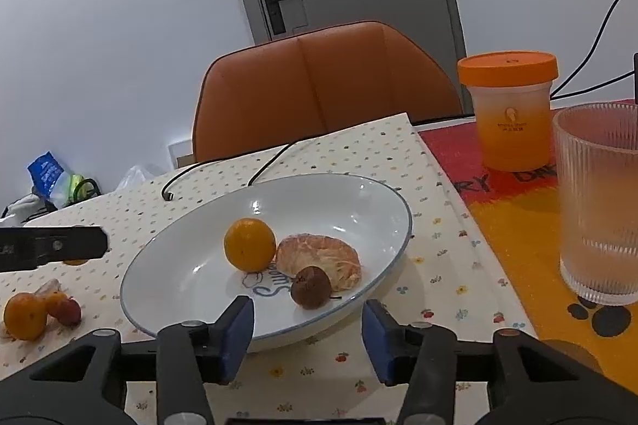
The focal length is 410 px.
6 cm wide hole, the brown fruit at 310,287 pass or not
(Y/N)
Y

Before I do anything, I need to know how wide the small orange fruit at 250,240 is. Measure in cm. Round it.
4

Tell me the distance between the camera and the white plate. Measure in cm. Round it.
31

dist the white plate at 183,277 to the orange-lidded jar at 511,83, in cm? Round it.
32

